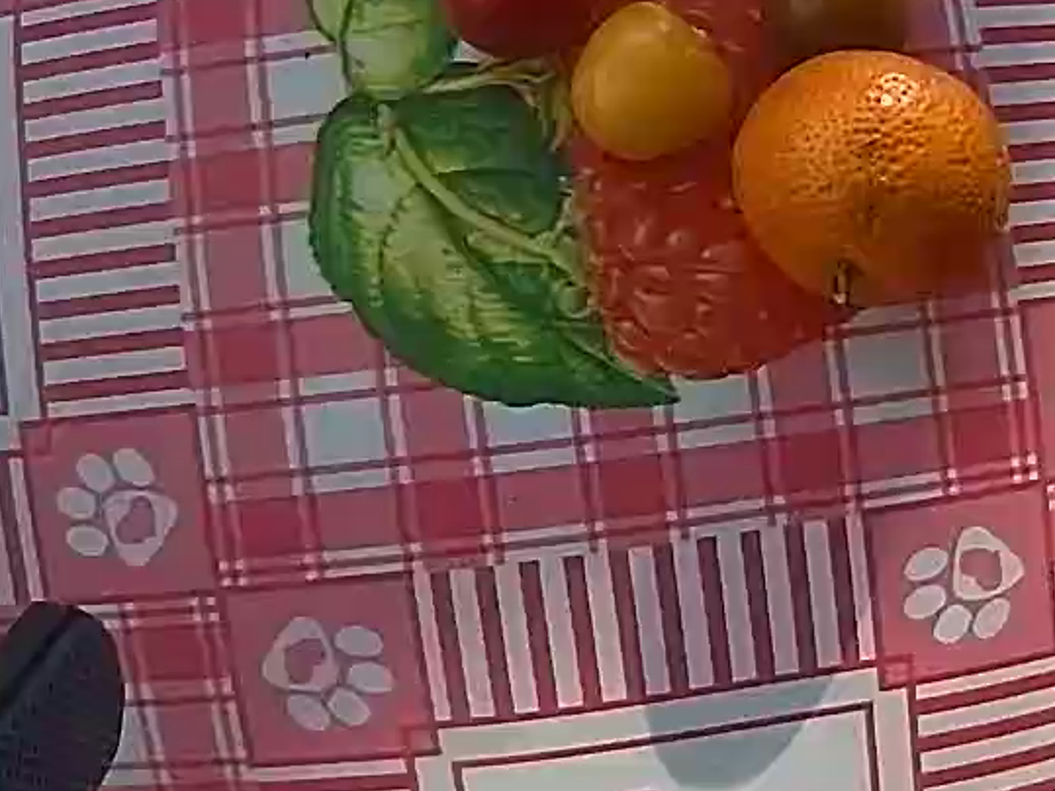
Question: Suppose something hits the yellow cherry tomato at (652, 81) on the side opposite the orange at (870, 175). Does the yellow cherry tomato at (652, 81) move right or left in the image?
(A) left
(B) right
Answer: (B) right

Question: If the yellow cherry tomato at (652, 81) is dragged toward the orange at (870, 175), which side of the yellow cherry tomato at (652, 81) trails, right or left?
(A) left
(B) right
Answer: (A) left

